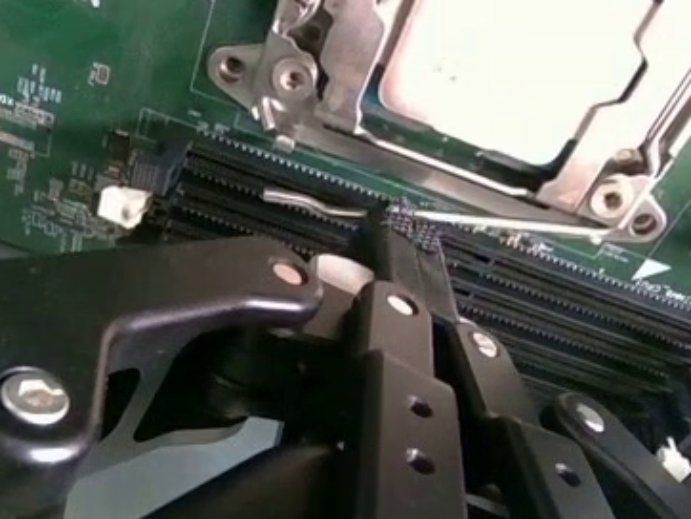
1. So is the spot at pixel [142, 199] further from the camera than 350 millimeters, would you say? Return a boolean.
False
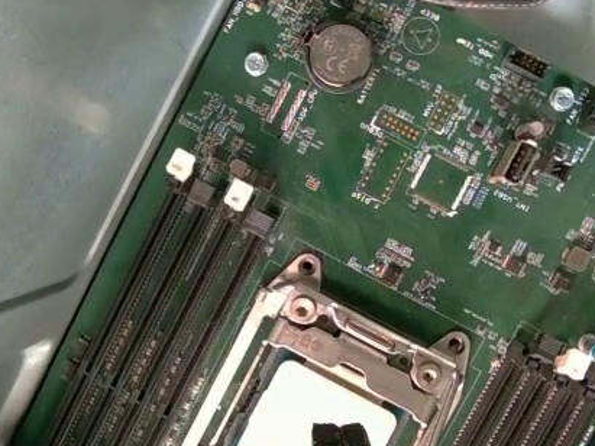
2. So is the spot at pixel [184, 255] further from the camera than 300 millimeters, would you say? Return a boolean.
False
